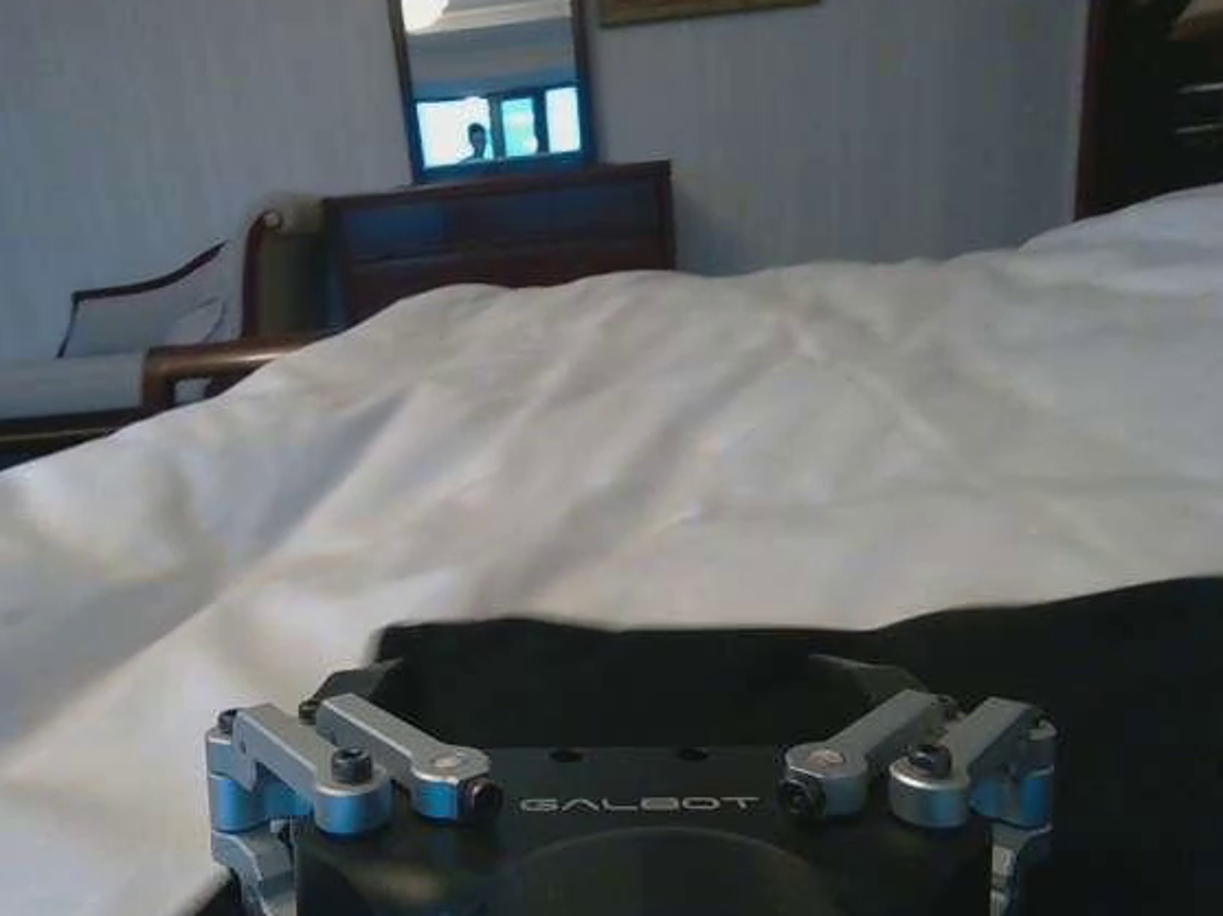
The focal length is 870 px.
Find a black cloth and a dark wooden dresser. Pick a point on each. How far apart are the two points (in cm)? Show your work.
Black cloth: pixel (1145, 677), depth ≈ 20.7 cm
Dark wooden dresser: pixel (514, 231), depth ≈ 285.9 cm
Gap across the image ≈ 90.5 cm
Depth gap = 285.9 - 20.7 = 265.2 cm
Distance = √(gap across the image² + depth gap²) = √(90.5² + 265.2²) = 280.2 cm
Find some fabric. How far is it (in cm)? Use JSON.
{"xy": [833, 447], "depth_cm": 40.3}
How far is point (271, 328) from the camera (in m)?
2.803
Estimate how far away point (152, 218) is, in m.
3.341
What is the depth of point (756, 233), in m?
3.332
